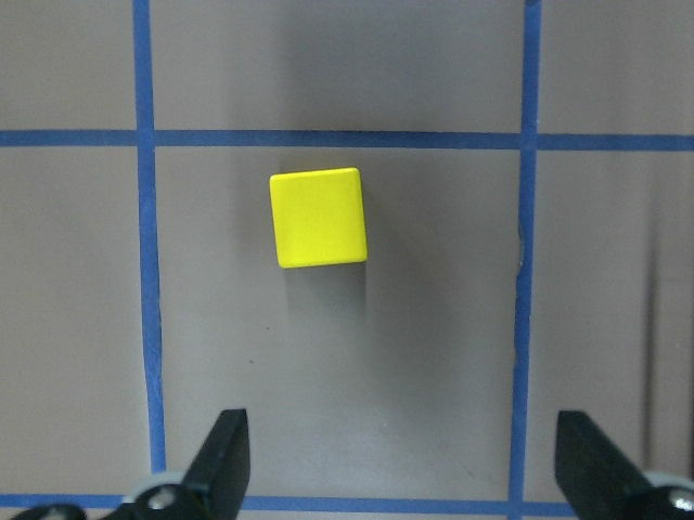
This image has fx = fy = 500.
<question>The surface at [39, 121] and the yellow block near [317, 217]: distance? Round it.</question>
<answer>roughly 19 centimeters</answer>
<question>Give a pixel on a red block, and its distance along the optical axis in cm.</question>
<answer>can't see any red block</answer>
